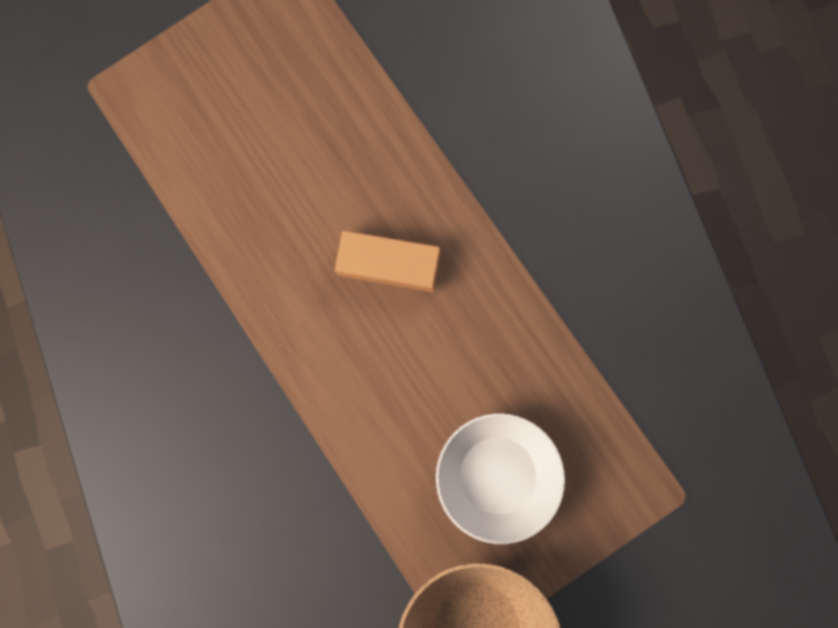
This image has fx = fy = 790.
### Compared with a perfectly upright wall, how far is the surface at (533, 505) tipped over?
38 deg

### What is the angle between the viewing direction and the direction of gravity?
8 deg

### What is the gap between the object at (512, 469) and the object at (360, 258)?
4.4 inches

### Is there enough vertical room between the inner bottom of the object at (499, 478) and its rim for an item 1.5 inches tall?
no

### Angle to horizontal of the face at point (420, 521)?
0 deg

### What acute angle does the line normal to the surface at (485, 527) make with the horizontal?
35 deg

